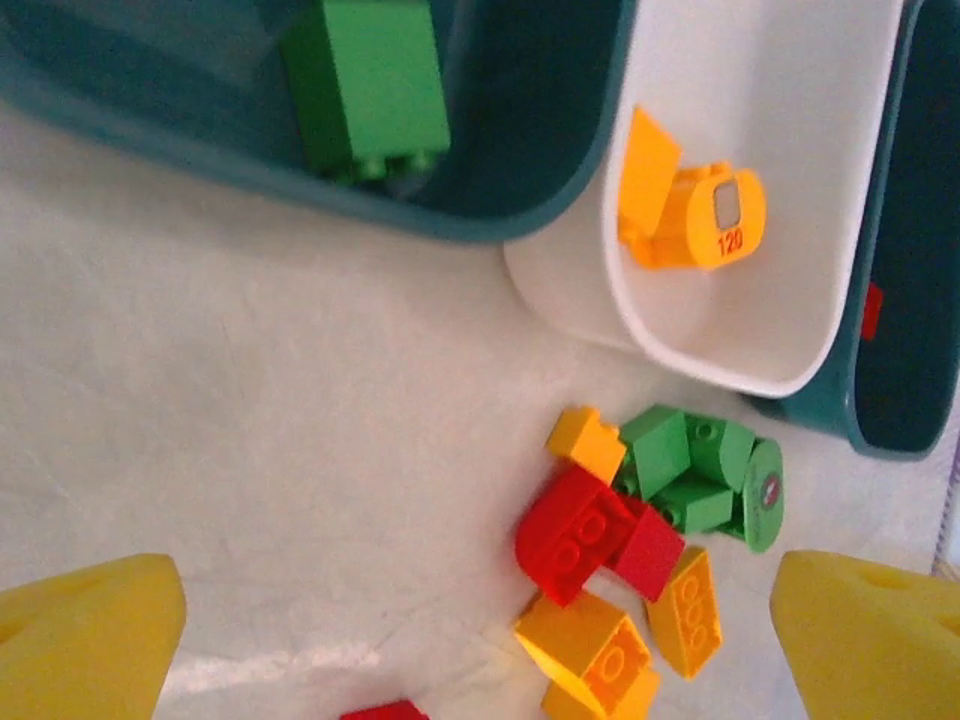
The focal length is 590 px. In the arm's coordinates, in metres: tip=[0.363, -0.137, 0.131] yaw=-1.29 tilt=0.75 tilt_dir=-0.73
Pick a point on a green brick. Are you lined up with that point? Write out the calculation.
Green brick: pixel (368, 83)
Where the gripper would land if it went straight down: (249, 455)
Error right in the image: about 0.021 m
Error up in the image: about 0.102 m
Image right, in the arm's axes = (cos(yaw), sin(yaw)) = (cos(-1.29), sin(-1.29)) = (0.277, -0.961)
Image up, in the arm's axes = (-sin(yaw), cos(yaw)) = (0.961, 0.277)
Move = error right * image right + error up * image up = 0.021 * (0.277, -0.961) + 0.102 * (0.961, 0.277) = (0.104, 0.008) m
Target = tip + move = (0.363, -0.137) + (0.104, 0.008) = (0.467, -0.129) m
Length of the move = sqrt(0.104^2 + 0.008^2) = 0.104 m
Lined up (within 0.02 m)? 0.104 >= 0.02, so no
